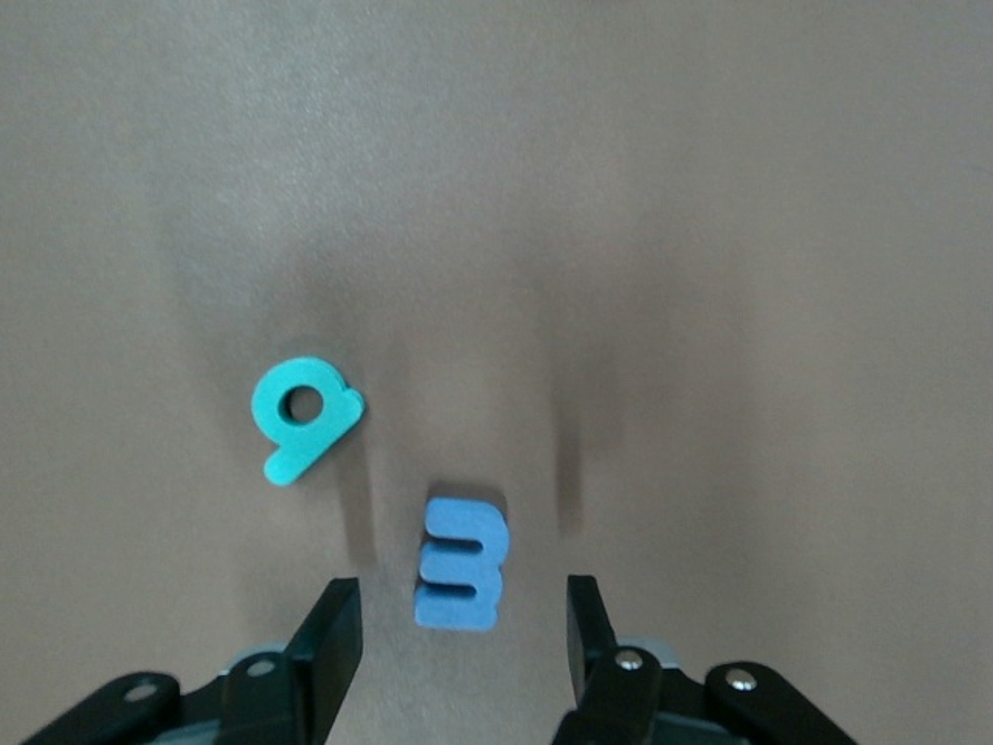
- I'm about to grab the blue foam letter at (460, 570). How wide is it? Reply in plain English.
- roughly 0.022 metres
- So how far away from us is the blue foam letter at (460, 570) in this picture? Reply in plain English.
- Maybe 0.168 metres.
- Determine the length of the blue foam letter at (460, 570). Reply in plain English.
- Looks like 0.037 metres.
